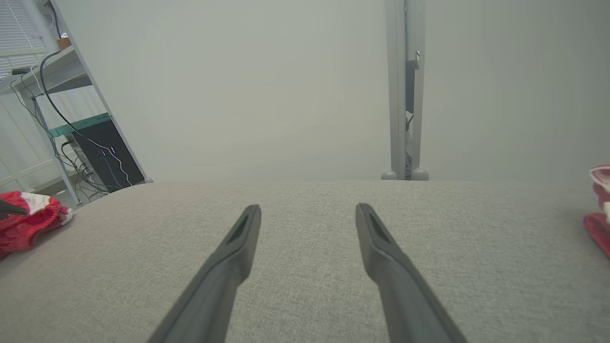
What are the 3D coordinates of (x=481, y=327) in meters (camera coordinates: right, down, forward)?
(0.098, 0.076, 0.126)

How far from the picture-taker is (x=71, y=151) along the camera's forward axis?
51.49 inches

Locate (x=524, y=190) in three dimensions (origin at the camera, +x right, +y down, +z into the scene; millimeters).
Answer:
(232, 0, 240)

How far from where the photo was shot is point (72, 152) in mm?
1312

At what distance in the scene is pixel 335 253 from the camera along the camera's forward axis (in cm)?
19.8

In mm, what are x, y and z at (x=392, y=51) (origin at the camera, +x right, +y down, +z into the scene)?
(177, -283, 470)

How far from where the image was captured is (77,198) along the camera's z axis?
4.700 feet

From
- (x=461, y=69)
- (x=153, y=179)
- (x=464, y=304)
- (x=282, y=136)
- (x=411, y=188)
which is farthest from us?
(x=153, y=179)

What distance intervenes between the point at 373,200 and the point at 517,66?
0.416 metres

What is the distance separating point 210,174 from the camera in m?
0.821

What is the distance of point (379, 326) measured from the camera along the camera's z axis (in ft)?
0.452

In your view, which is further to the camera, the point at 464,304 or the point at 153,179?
the point at 153,179

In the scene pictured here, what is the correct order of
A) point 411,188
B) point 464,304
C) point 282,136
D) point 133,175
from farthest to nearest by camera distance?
point 133,175 → point 282,136 → point 411,188 → point 464,304

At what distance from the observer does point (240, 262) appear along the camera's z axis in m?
0.079

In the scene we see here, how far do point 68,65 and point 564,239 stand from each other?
54.07 inches

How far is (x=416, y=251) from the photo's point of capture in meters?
0.184

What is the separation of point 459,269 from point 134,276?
27.8 cm

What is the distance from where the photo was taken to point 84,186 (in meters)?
1.434

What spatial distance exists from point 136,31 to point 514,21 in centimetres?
88.7

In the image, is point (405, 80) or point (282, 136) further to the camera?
point (282, 136)

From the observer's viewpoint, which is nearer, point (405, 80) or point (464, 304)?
point (464, 304)

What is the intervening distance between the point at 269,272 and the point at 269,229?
2.40 inches

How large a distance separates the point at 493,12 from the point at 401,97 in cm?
20.0
